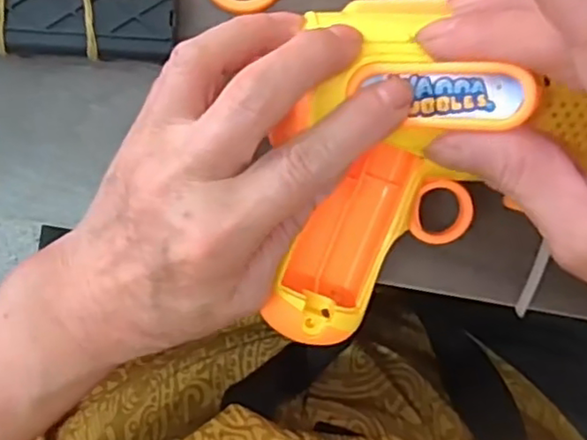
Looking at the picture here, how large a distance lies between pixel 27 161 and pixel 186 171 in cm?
10.4

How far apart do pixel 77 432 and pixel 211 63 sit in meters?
0.243

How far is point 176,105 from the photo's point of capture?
192mm

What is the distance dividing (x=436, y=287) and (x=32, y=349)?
0.162 metres

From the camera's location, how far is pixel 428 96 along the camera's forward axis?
210 millimetres

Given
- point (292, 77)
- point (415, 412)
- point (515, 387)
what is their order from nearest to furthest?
point (292, 77), point (415, 412), point (515, 387)

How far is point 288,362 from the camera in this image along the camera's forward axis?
11.76 inches

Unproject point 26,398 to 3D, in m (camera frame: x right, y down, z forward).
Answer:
(-0.097, 0.064, 0.216)

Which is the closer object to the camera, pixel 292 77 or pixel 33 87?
pixel 292 77

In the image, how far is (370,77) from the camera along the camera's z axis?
205 mm

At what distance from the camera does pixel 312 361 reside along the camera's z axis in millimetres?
301

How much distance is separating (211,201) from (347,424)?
147mm

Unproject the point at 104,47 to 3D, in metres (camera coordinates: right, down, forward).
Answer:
(-0.074, -0.067, 0.237)

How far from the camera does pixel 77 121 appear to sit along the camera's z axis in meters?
0.254

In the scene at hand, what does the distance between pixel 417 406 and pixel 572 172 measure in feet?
0.516

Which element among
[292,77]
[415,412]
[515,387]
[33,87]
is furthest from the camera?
[515,387]

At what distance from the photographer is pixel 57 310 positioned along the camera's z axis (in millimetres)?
216

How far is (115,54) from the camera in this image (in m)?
0.239

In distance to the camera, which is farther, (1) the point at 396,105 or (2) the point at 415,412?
(2) the point at 415,412

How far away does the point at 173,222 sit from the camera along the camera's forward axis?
0.187 metres

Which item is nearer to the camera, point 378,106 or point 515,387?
point 378,106

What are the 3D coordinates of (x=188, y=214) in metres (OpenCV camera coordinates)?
(-0.032, -0.002, 0.186)

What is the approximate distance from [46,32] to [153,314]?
0.118 meters
